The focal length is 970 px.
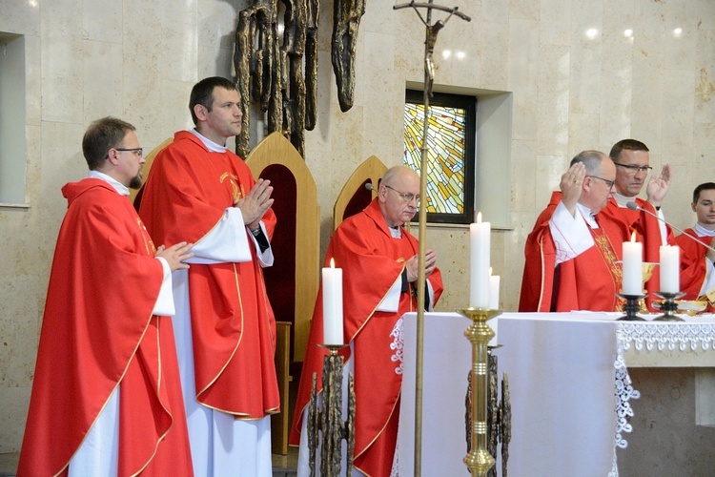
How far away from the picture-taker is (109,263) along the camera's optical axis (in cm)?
414

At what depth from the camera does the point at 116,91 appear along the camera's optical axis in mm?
6078

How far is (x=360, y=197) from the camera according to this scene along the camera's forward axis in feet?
21.6

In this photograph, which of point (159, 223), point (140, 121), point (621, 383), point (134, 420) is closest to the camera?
point (621, 383)

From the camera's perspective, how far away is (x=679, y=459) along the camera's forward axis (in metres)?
4.10

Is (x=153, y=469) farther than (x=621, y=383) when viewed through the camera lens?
Yes

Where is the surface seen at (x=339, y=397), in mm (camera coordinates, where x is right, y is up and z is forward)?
(-55, -496, 3037)

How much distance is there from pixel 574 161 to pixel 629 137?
2.91 meters

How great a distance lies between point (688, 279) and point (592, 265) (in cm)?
130

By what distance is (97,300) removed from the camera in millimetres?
4180

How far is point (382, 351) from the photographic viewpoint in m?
5.25

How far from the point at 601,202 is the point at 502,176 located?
2393 millimetres

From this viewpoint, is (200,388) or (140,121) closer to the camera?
(200,388)

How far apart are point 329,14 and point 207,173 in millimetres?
2295

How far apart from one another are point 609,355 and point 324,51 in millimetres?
4032

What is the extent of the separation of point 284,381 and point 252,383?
861 mm

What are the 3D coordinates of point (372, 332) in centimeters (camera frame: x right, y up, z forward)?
(8, -51, 526)

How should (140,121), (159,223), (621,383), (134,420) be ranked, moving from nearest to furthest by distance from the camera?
(621,383) → (134,420) → (159,223) → (140,121)

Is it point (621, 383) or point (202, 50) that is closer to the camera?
point (621, 383)

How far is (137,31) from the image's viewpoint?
616cm

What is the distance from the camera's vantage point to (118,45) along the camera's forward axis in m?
6.10

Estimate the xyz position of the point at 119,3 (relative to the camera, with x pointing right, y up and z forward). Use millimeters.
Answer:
(-1494, 1476, 6105)

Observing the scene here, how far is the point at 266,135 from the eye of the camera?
638 cm
